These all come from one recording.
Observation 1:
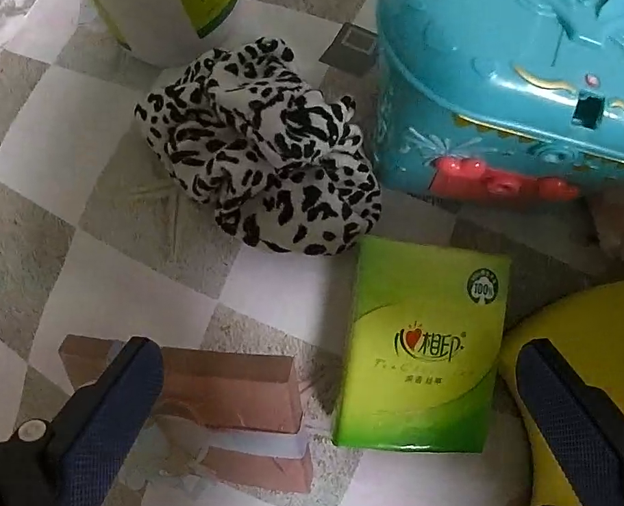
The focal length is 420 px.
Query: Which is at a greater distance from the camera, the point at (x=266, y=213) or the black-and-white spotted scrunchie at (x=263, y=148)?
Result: The point at (x=266, y=213).
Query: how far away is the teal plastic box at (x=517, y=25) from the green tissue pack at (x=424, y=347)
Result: About 8.7cm.
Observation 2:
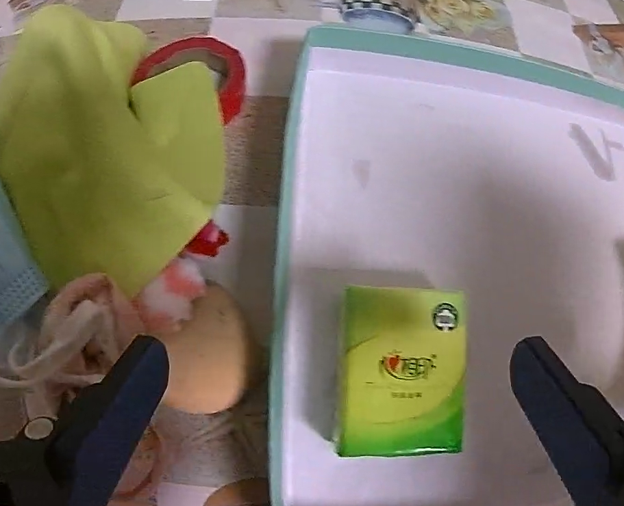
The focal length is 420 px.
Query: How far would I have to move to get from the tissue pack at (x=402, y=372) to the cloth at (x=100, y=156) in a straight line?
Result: About 13.5cm.
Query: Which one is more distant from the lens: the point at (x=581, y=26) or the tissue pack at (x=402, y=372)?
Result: The point at (x=581, y=26).
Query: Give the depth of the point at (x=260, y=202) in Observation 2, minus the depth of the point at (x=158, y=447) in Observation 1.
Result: 5.1cm.
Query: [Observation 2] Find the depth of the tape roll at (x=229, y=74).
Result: About 19.1cm.
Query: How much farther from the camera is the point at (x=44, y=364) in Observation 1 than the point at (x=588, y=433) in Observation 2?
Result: 7.9cm.
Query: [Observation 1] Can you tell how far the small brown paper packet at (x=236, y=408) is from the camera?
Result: About 13.9cm.
